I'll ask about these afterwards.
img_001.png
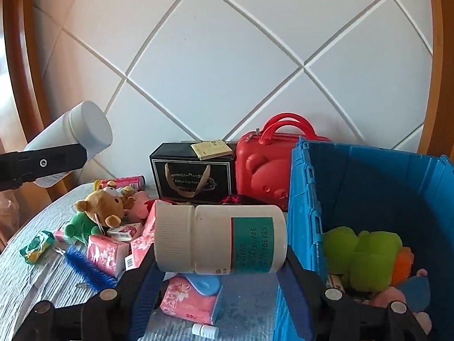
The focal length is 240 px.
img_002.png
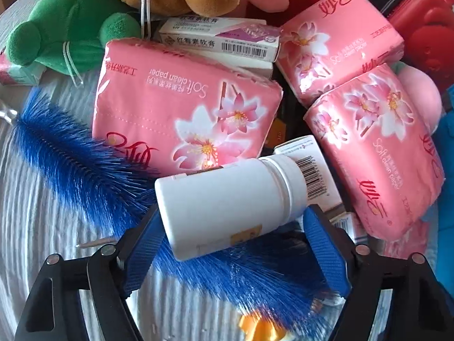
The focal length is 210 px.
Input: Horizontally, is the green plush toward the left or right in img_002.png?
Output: Left
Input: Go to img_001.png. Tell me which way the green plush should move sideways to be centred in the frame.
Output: Left
